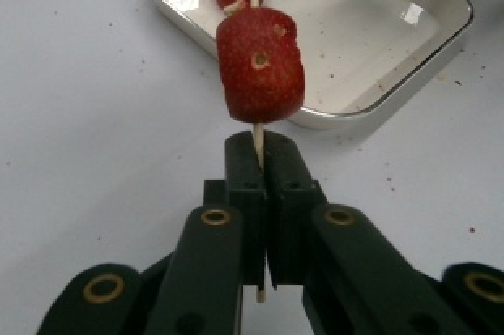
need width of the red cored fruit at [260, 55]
0.8 inches.
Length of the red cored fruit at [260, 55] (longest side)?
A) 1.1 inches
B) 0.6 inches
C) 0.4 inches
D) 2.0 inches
A) 1.1 inches
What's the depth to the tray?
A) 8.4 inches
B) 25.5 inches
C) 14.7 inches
A) 8.4 inches
